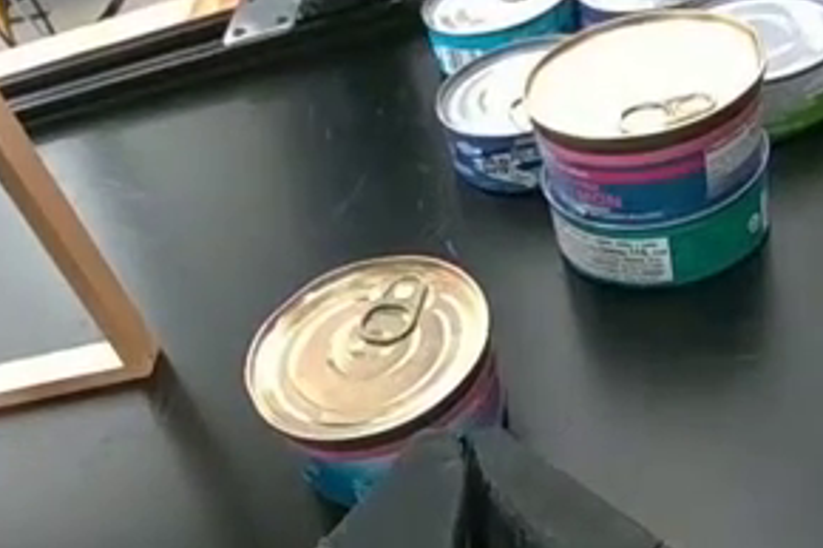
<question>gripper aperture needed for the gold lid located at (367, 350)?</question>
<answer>85 mm</answer>
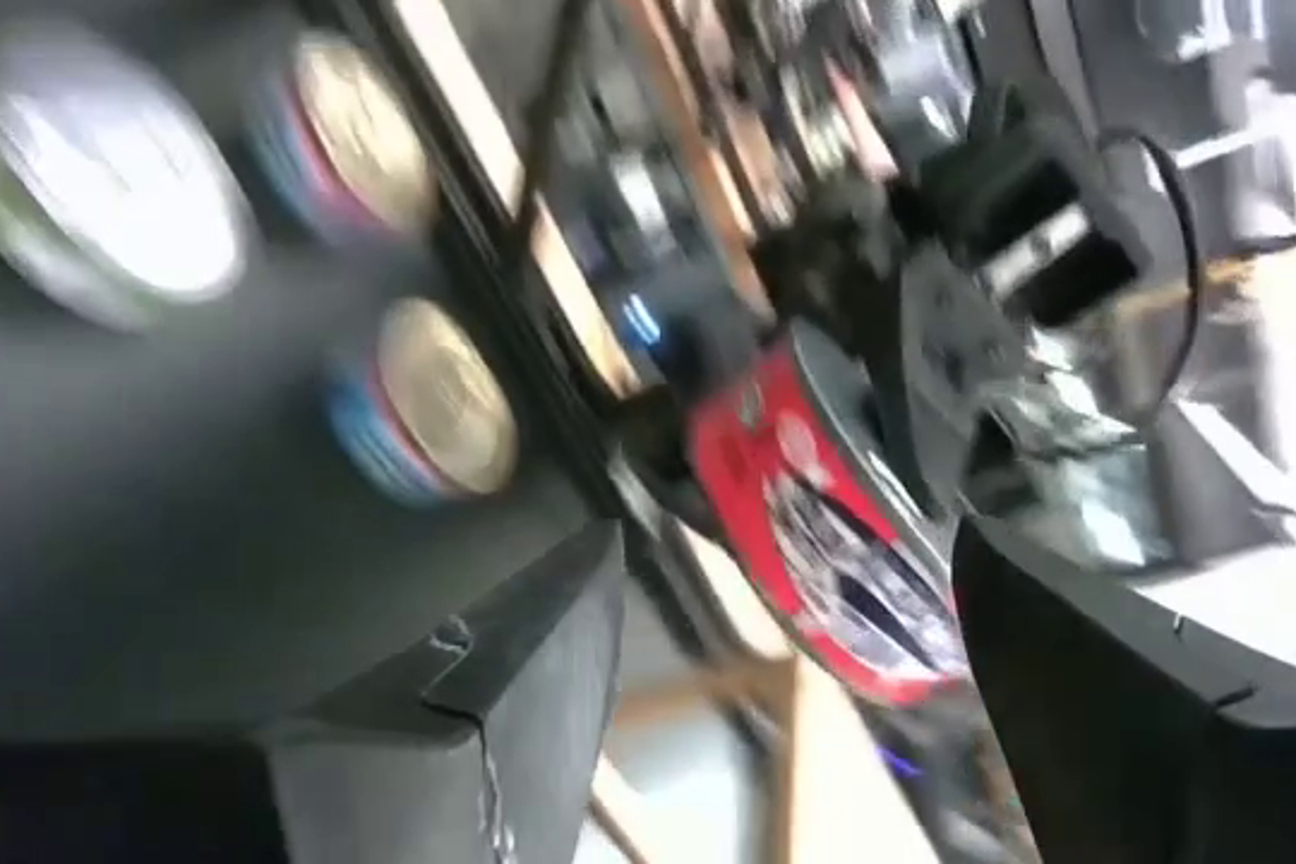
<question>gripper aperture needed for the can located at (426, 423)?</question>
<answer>86 mm</answer>
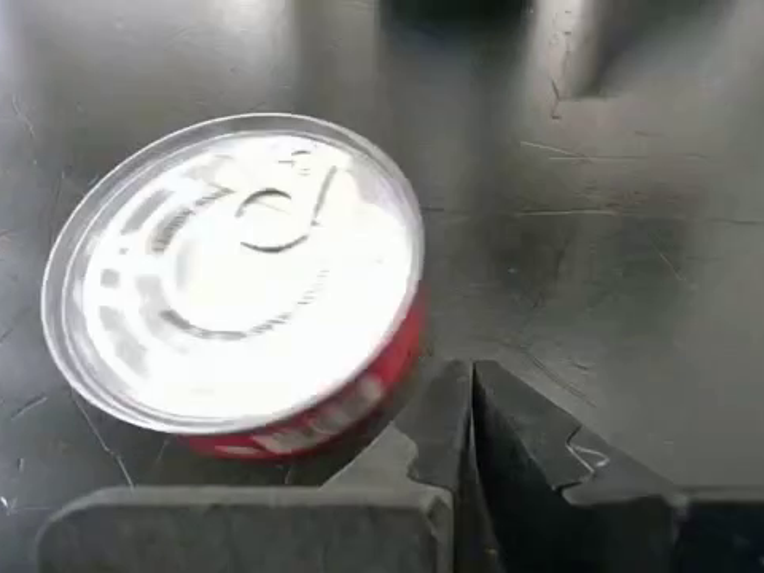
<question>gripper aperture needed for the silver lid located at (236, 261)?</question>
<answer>82 mm</answer>
